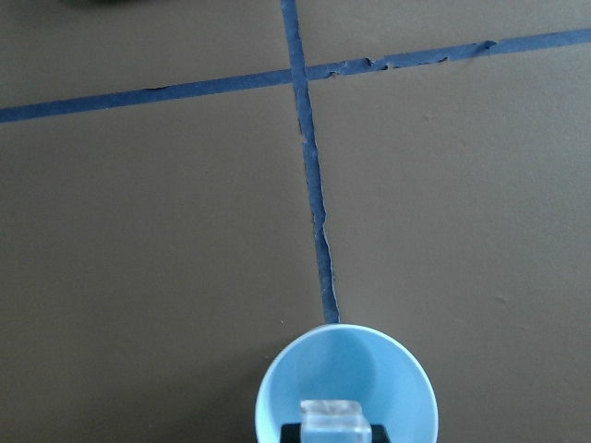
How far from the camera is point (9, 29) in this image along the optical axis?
0.29 meters

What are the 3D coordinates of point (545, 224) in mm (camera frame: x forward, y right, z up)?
(272, 158, -3)

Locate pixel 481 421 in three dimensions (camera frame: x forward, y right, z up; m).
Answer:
(0.258, 0.112, -0.122)

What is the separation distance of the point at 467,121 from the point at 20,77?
301 mm

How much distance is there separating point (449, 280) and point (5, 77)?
1.064 ft

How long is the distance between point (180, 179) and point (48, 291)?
0.360 feet

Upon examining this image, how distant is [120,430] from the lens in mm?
261

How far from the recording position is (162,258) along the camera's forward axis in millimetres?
274

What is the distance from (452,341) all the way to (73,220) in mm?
253

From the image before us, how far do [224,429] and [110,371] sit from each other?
0.08m

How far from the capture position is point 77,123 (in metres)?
0.28

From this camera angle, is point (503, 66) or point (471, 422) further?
point (503, 66)

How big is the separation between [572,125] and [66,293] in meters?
0.34

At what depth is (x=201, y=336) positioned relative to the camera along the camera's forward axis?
0.27 meters

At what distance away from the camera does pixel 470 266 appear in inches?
10.61

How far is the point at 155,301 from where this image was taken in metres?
0.27

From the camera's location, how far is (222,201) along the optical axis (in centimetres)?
27.7

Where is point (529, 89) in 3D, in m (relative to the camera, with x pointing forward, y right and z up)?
(0.282, 0.154, 0.086)

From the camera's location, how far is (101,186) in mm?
279
